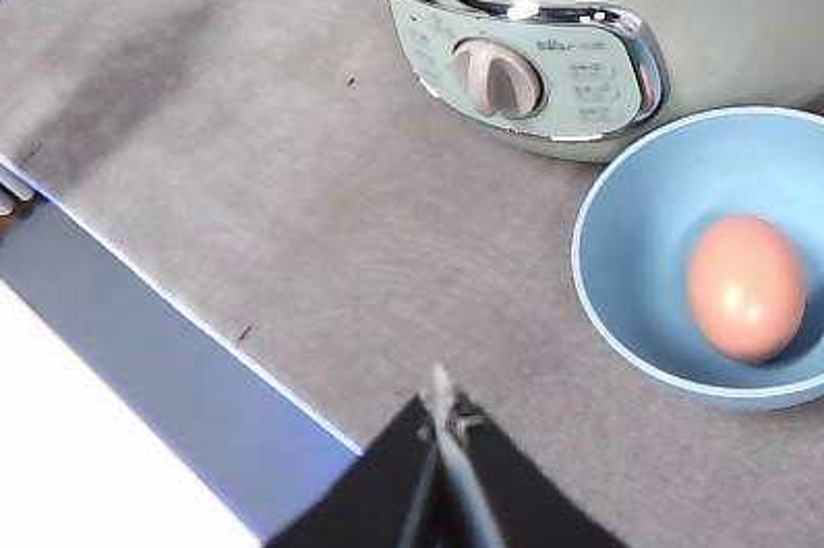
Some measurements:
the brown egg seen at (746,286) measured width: 4.3 centimetres.
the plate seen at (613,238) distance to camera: 37.0 centimetres.
